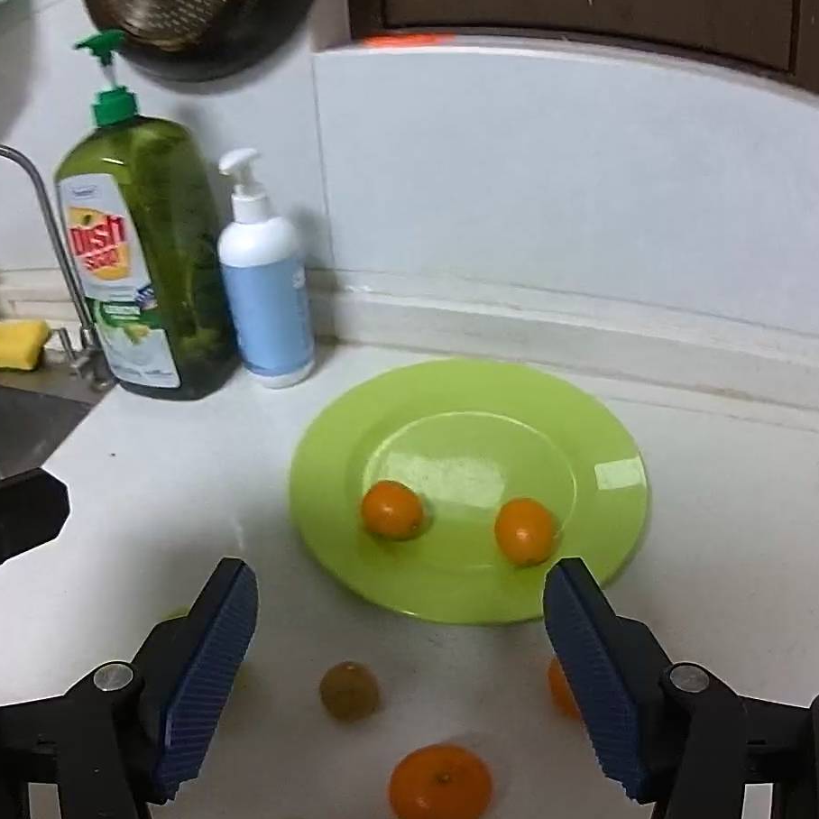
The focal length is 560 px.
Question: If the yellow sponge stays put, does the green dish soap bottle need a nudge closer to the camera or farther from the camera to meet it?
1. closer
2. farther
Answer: 2. farther

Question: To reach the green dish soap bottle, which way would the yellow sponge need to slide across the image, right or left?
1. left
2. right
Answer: 2. right

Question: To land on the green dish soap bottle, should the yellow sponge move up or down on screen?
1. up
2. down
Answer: 1. up

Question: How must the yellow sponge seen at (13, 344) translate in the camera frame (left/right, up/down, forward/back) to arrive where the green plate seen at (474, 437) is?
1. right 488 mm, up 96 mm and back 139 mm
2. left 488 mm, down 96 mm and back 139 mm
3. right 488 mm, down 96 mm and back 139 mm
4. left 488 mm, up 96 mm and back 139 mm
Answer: 3. right 488 mm, down 96 mm and back 139 mm

